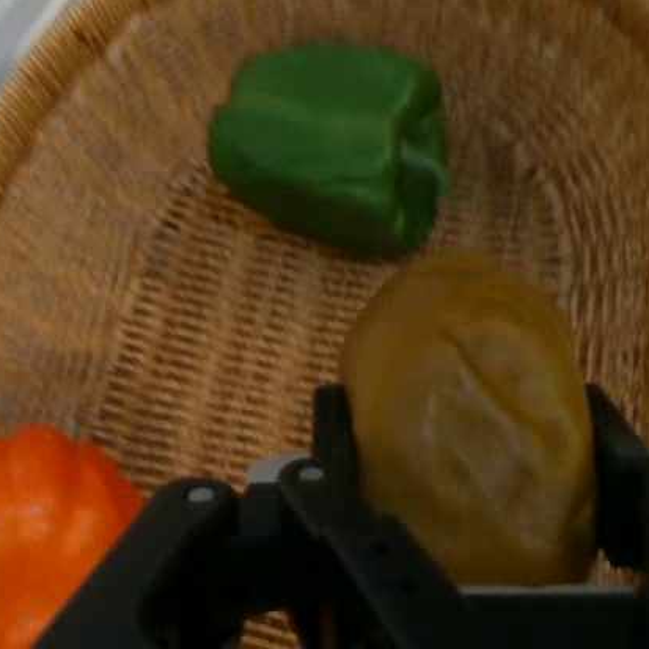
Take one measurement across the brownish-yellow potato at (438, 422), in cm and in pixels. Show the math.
Real size: about 3.9 cm
Edges: (352, 428), (589, 412)
Size in the image = sqrt((589 - 352)^2 + (428 - 412)^2) = 238 px
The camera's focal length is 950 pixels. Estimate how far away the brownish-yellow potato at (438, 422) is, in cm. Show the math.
Distance from the camera = focal length * real size / size in the image = 950 * 3.9 / 238 = 15.6 cm
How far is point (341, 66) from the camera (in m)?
0.336
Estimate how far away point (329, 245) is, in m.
0.374
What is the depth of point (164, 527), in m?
0.123
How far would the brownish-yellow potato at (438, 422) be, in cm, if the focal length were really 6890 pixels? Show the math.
Distance from the camera = focal length * real size / size in the image = 6890 * 3.9 / 238 = 112.9 cm
